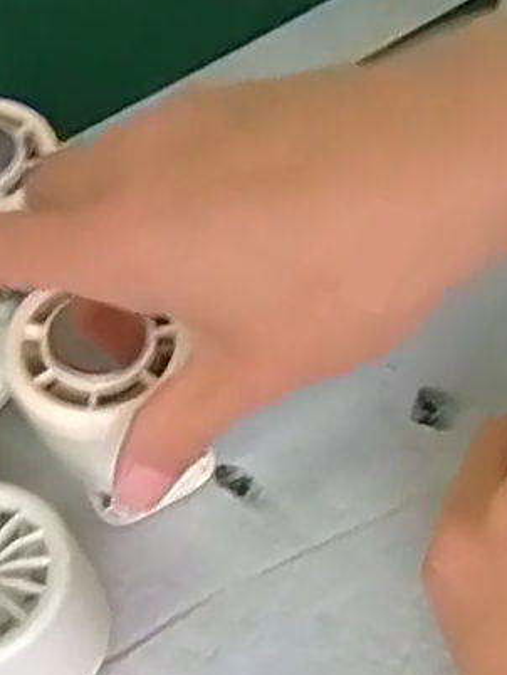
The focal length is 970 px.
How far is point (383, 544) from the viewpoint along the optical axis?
12.45 inches

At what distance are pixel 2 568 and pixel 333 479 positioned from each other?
119mm

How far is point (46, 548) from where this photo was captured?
263 mm

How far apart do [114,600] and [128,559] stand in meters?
0.01

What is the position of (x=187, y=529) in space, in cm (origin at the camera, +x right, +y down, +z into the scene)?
(-2.2, 6.5, 32.2)

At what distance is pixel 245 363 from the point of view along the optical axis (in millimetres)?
227

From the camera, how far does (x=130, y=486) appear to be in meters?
0.25

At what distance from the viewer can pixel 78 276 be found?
0.757 ft

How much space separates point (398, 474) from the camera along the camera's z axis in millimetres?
329

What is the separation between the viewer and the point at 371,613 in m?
0.30

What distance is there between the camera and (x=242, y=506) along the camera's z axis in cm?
32.7

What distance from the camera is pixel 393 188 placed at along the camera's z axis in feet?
0.67

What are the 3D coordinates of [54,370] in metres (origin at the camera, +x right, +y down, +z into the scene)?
(-0.057, 0.010, 0.279)

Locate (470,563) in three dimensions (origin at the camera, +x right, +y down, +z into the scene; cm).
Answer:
(5.8, 6.0, 25.6)

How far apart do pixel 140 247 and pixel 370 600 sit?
5.90 inches

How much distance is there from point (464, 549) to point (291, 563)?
7.3cm

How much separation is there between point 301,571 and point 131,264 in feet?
0.45
